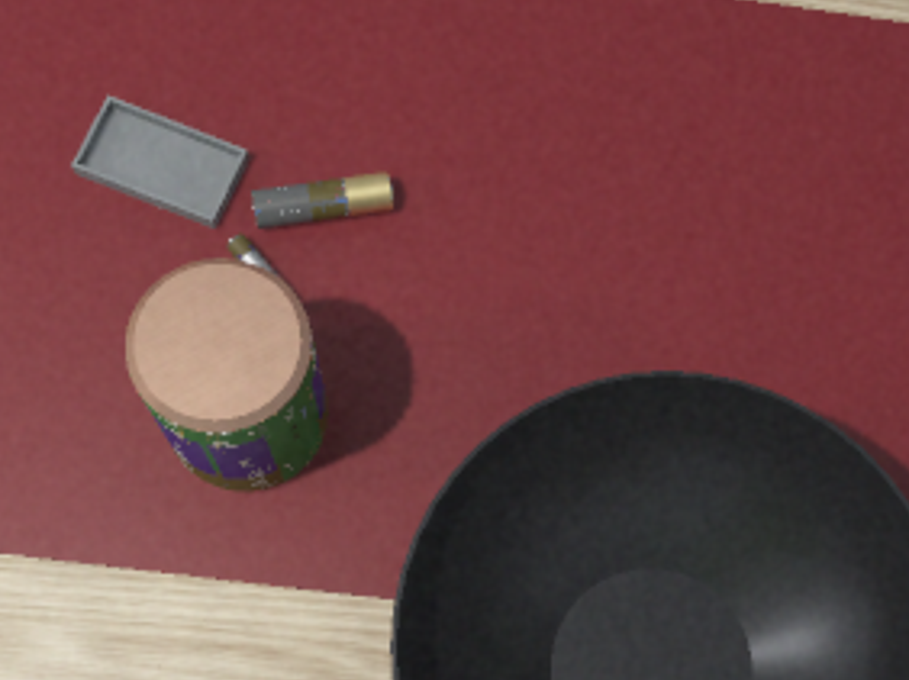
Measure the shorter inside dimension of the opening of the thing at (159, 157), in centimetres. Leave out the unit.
4
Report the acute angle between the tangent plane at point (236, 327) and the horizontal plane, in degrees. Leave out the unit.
0
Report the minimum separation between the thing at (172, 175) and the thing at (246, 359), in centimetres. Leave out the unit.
6
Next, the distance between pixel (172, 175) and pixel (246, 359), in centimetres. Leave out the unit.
17
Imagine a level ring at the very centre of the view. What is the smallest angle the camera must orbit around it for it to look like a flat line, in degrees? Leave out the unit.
71
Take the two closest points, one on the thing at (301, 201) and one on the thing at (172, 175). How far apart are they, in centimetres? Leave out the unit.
1
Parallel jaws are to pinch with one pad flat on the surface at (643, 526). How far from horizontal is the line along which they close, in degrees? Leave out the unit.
54
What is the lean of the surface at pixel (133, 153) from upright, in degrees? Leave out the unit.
90
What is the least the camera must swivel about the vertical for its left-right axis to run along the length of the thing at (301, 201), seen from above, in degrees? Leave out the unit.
10
